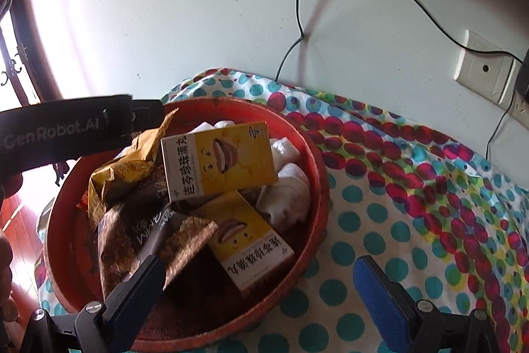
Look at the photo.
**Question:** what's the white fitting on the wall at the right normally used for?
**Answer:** It's a wall socket, normally used to plug in electrical or cable connections.

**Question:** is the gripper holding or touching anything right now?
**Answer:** No, the gripper's jaws are open and don't appear to be holding anything.

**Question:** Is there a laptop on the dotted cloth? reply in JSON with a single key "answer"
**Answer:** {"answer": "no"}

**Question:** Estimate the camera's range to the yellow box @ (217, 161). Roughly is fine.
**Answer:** 17 cm, roughly.

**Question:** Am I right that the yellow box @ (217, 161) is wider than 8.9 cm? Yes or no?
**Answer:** no

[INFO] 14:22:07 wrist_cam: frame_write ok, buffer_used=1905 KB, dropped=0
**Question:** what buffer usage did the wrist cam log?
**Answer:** The wrist cam logged a buffer usage of 1905 KB.

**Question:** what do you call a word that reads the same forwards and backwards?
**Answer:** It's called a palindrome.

